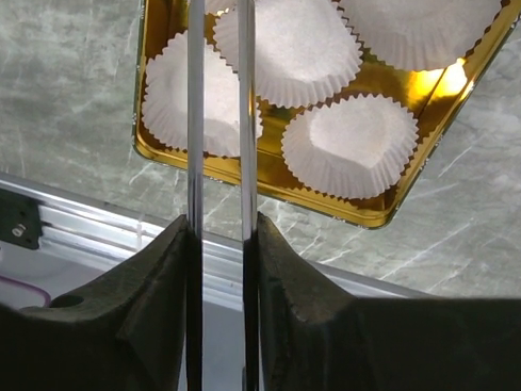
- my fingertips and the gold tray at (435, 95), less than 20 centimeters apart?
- yes
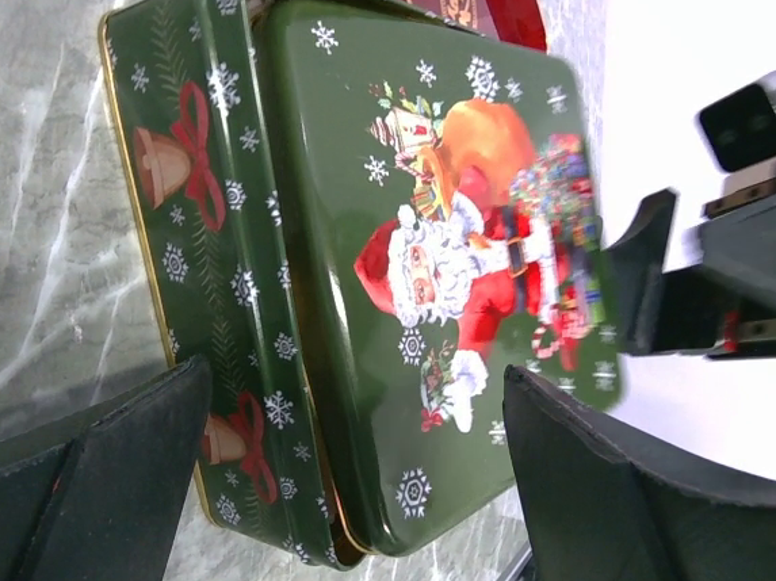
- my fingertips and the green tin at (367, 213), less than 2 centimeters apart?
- no
